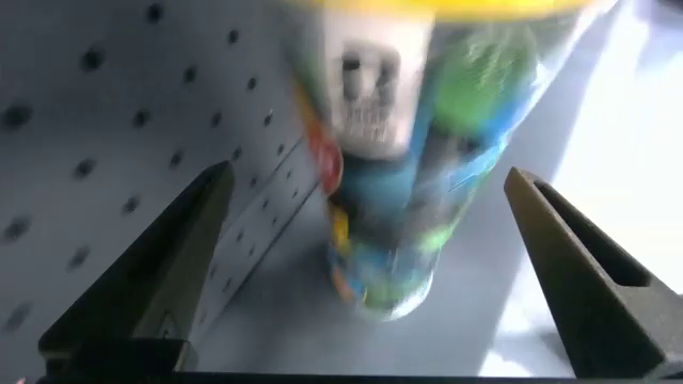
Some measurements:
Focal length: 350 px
Under 0.5 metres from the camera, the spot at pixel <451, 312>?

Yes

Work out how far the spot at pixel <205, 113> is from the camera's viewpoint.

0.145 metres

Depth estimate for the spot at pixel <75, 220>, please.

0.117 metres

How far is the spot at pixel <615, 185> from me, looking through this camera?

0.265 metres

What's the distance between the spot at pixel <251, 41> and the spot at pixel <205, 113>?

0.037 metres

How far into the scene is the spot at pixel <251, 41>, counting from the camera?

0.149 metres

Can you tell how far the spot at pixel <308, 174> is from the camera?

0.248 metres

